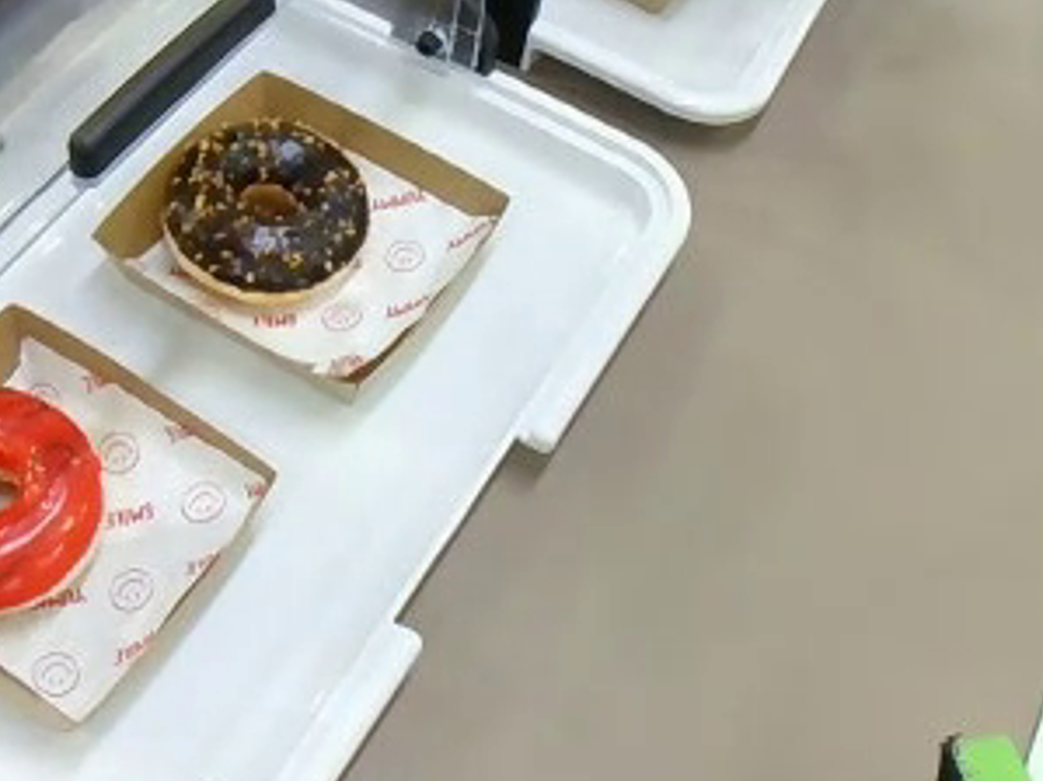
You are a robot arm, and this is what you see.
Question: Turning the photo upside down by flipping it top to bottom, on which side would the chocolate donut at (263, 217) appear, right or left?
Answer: left

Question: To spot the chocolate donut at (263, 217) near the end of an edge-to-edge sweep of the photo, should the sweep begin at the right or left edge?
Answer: right

